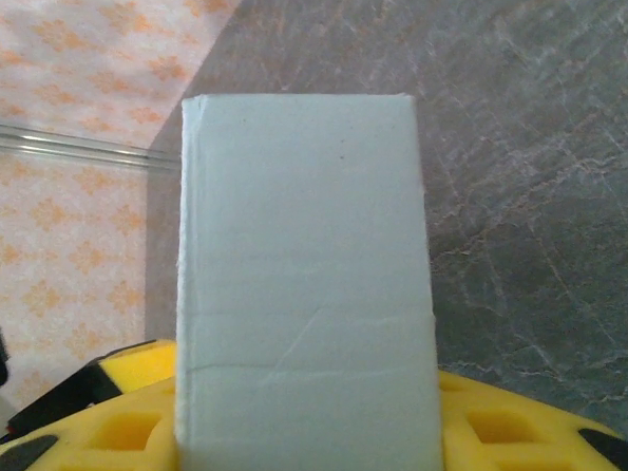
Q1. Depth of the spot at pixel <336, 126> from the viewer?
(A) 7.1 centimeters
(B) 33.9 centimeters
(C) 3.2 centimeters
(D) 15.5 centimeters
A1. A

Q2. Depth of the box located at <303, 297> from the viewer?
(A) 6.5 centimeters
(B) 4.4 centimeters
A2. A

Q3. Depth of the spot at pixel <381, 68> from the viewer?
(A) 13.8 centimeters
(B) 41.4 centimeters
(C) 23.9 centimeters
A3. C

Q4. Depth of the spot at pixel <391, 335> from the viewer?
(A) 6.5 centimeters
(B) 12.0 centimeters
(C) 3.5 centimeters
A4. A

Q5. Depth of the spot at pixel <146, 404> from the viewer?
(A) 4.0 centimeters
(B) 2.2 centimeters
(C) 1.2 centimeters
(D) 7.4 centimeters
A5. D

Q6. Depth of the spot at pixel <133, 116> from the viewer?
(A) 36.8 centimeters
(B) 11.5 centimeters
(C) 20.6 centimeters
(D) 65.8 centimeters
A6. D

